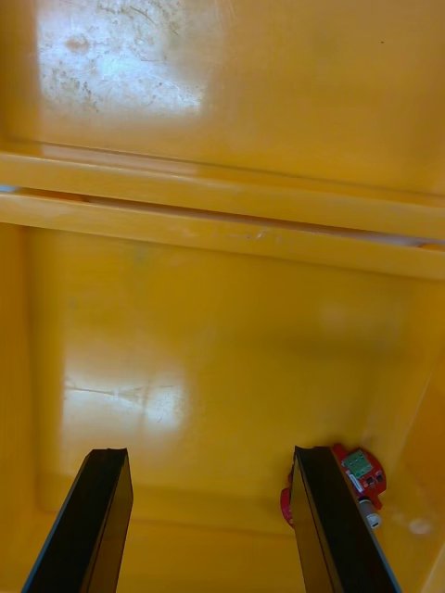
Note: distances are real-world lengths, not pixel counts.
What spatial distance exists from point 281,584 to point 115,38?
41.6 cm

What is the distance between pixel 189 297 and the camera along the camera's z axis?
10.02 inches

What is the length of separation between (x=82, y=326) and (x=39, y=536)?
198 mm

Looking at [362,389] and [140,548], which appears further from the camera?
[140,548]

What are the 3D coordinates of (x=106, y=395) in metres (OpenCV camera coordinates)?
(-0.084, 0.084, 0.283)

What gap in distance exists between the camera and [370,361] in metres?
0.268

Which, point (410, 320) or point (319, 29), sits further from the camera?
point (410, 320)

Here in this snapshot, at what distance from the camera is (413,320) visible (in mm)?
257

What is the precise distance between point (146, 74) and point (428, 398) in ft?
0.973

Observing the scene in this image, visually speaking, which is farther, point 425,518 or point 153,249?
point 425,518

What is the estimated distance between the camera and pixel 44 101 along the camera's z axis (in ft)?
0.707

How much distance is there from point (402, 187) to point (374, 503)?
0.260 metres

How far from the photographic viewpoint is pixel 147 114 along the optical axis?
0.217 meters

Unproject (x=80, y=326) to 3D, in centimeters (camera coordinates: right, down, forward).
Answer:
(-9.7, 2.8, 26.4)

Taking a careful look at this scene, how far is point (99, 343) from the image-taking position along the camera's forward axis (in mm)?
268

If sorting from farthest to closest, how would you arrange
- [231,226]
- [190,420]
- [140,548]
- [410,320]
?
[140,548], [190,420], [410,320], [231,226]

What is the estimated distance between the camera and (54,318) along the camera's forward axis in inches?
10.32

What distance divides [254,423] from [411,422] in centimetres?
12.4

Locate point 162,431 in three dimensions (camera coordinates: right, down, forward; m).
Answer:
(-0.041, 0.116, 0.293)

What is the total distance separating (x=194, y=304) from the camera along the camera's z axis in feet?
0.840

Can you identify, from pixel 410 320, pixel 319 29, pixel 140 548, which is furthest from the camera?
pixel 140 548

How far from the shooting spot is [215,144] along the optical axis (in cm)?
22.2

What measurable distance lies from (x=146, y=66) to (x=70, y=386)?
9.02 inches
